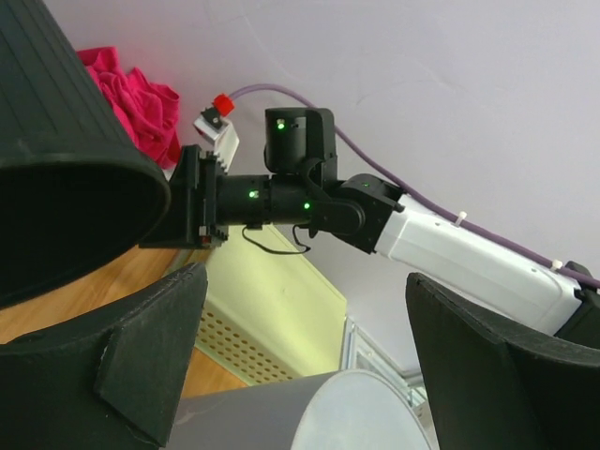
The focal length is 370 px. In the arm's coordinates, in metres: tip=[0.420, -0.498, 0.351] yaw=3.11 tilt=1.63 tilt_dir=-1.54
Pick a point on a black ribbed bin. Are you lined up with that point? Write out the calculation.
Black ribbed bin: at (82, 196)
Where the gripper would land if it went straight down: (66, 408)
Gap right in the image ≈ -0.076 m (measured parallel to the ground, though from here the point appears right of the landing spot)
Gap up in the image ≈ 0.073 m
Image right, in the arm's axes = (cos(yaw), sin(yaw)) = (cos(3.11), sin(3.11)) = (-1.000, 0.032)
Image up, in the arm's axes = (-sin(yaw), cos(yaw)) = (-0.032, -1.000)
Move = gap right × image right + gap up × image up = -0.076 × (-1.000, 0.032) + 0.073 × (-0.032, -1.000) = (0.074, -0.075) m
New position = tip + move = (0.420, -0.498) + (0.074, -0.075) = (0.494, -0.573) m
Length of the move = √(0.074² + (-0.075)²) = 0.105 m
Lined up (within 0.02 m)? 0.105 ≥ 0.02, so no
